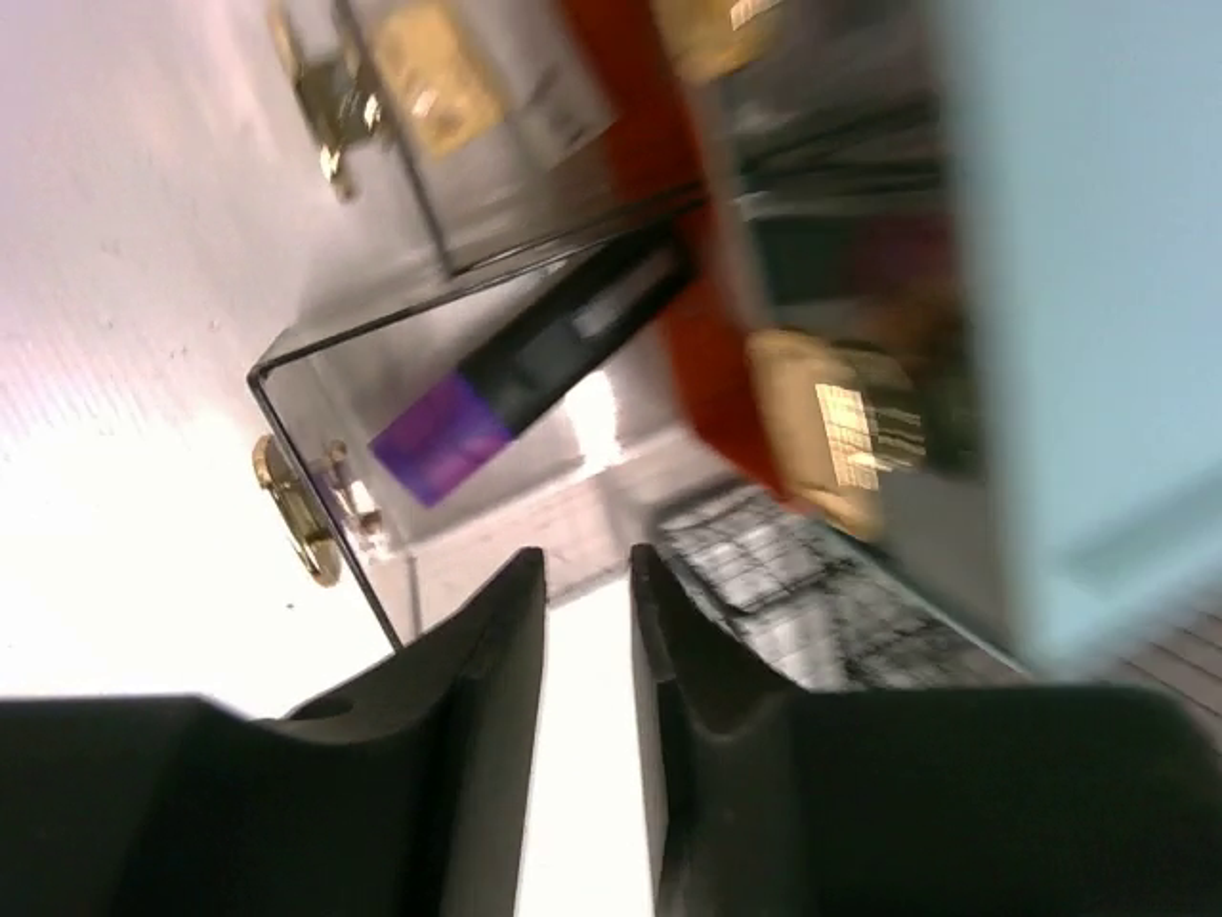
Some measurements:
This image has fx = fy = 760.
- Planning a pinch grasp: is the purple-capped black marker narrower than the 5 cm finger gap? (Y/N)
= Y.
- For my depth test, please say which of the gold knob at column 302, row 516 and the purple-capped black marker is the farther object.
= purple-capped black marker
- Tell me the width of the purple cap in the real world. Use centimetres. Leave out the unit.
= 3.1
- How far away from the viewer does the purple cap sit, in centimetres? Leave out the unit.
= 20.5
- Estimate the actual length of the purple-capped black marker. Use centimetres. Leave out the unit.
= 10.5
